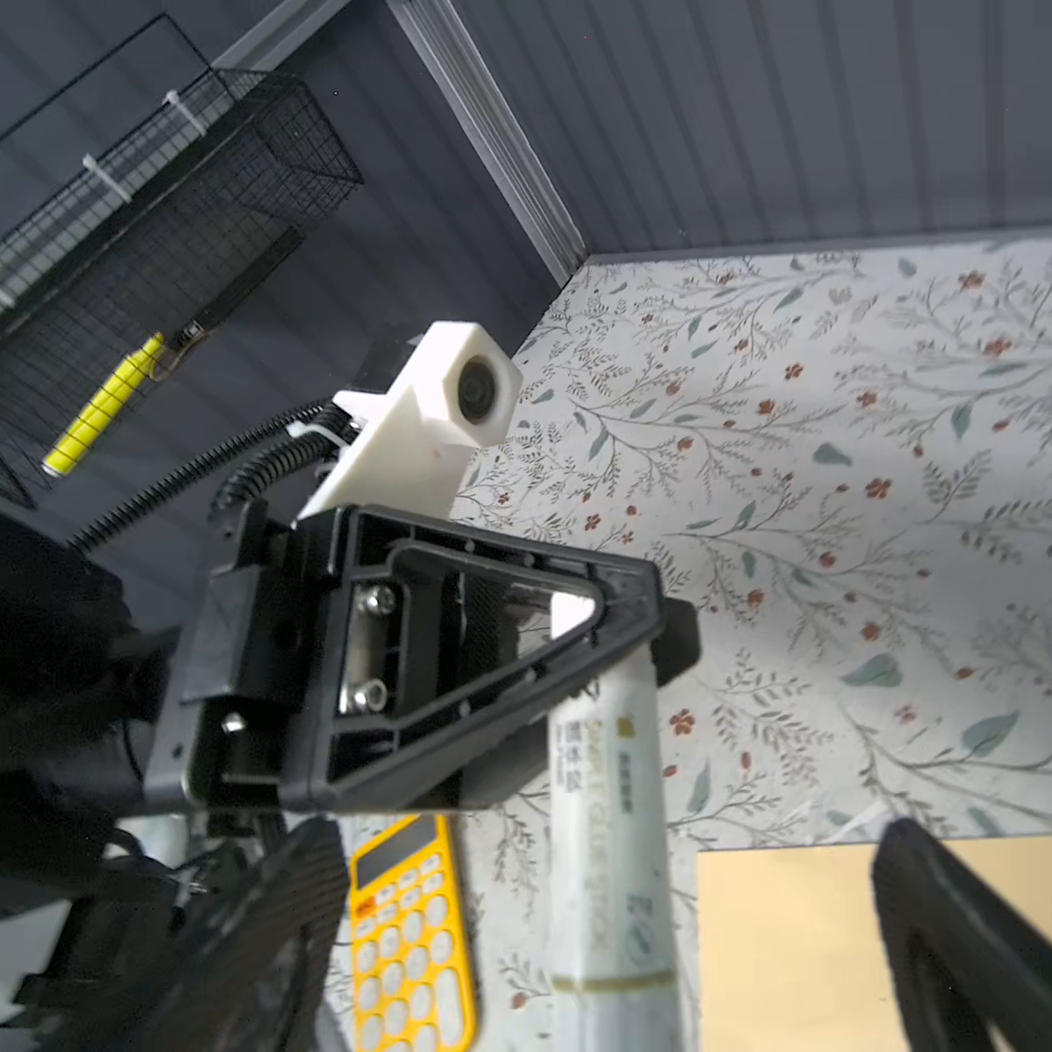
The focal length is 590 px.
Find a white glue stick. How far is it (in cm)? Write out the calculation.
Position in the image: (614, 933)
Opposite edges: (550, 856), (666, 848)
Size in pixels = sqrt((666 - 550)^2 + (856 - 848)^2) = 116 px
Actual size ≈ 2.3 cm
Distance from the camera = focal length * actual size / size in pixels = 590 * 2.3 / 116 = 11.7 cm
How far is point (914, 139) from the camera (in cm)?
49.3
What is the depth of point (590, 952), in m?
0.108
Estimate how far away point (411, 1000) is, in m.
0.359
